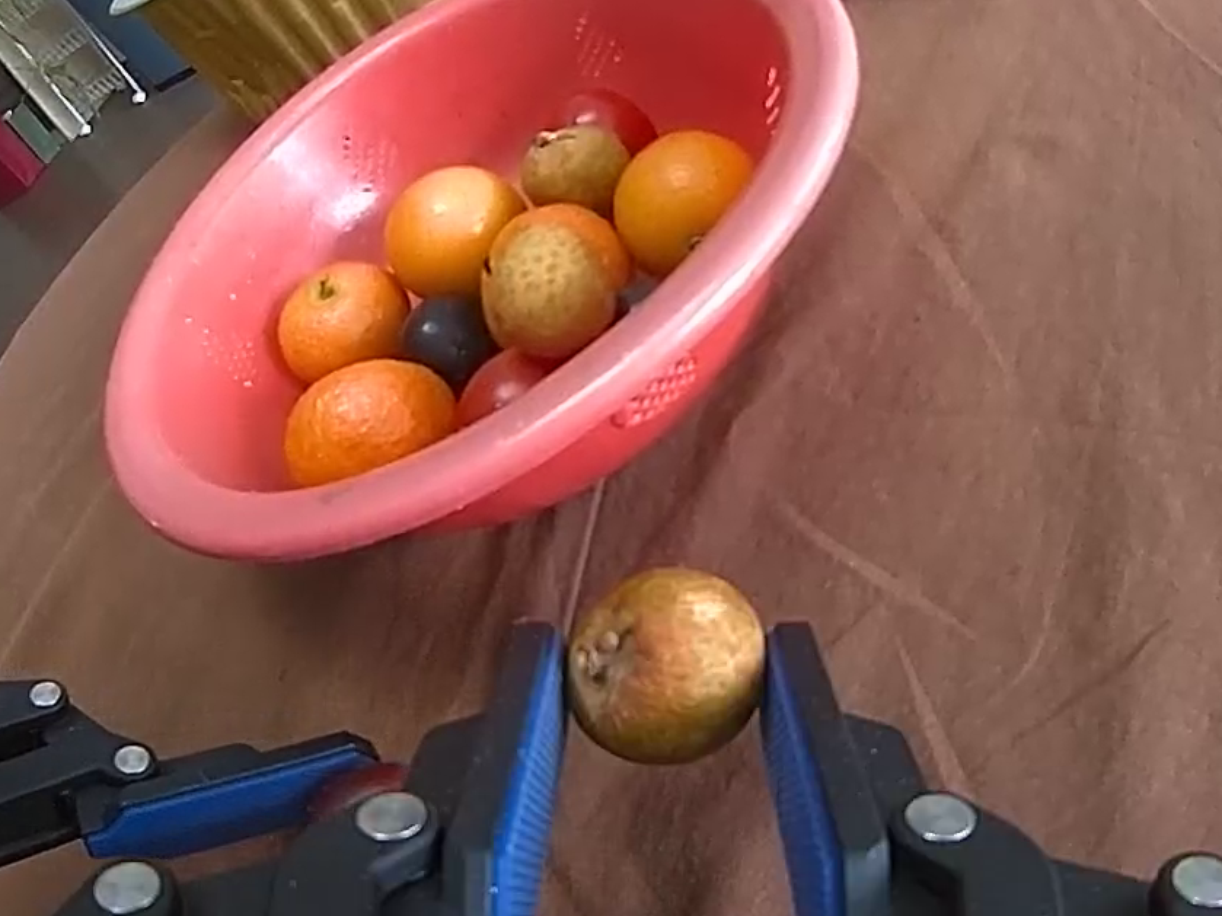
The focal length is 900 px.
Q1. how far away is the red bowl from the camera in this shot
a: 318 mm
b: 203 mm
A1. b: 203 mm

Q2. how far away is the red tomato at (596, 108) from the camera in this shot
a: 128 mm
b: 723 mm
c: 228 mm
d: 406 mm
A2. c: 228 mm

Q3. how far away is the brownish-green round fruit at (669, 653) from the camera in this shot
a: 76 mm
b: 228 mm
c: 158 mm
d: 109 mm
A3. d: 109 mm

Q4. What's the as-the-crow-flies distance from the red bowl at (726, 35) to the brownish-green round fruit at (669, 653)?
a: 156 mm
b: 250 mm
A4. a: 156 mm

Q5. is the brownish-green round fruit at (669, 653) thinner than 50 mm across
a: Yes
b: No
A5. a: Yes

